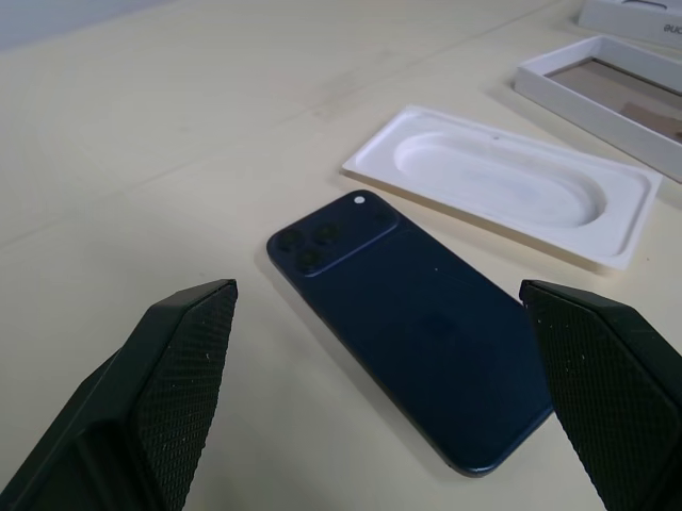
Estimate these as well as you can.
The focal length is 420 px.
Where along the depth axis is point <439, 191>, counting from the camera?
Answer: 0.252 meters
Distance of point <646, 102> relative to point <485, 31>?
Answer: 0.163 meters
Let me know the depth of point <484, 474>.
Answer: 0.145 meters
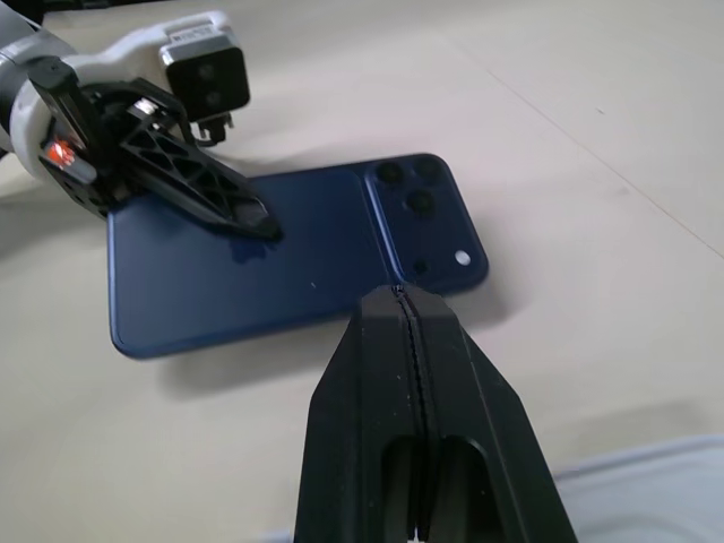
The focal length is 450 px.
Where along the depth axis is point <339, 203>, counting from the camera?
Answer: 0.197 meters
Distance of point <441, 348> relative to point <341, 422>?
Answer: 0.020 meters
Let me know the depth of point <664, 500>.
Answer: 0.149 meters
